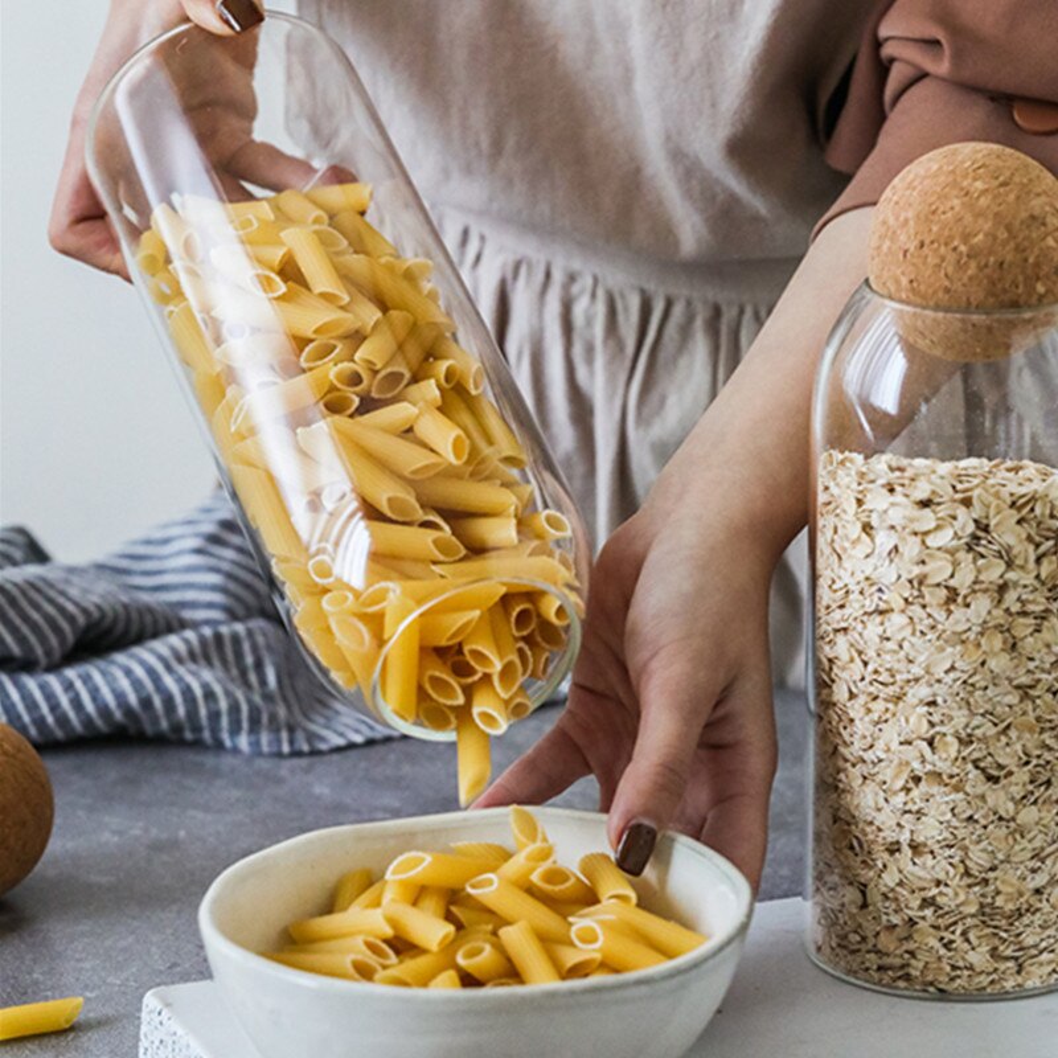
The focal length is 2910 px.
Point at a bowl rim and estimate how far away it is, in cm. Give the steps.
Pixel: (475, 996)
Edges: (201, 929), (749, 921)
Span in pixels = sqrt((749 - 201)^2 + (929 - 921)^2) = 548 px
Real span ≈ 14.4 cm
Depth = focal length * real span / span in pixels = 2910 * 14.4 / 548 = 76.5 cm
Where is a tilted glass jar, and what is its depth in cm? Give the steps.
Pixel: (341, 380)
Edges: (177, 31), (505, 724)
Span in pixels = sqrt((505 - 177)^2 + (724 - 31)^2) = 767 px
Real span ≈ 22.4 cm
Depth = focal length * real span / span in pixels = 2910 * 22.4 / 767 = 85.0 cm
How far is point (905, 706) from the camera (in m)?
0.835
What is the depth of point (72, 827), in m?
1.150
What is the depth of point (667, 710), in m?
0.870
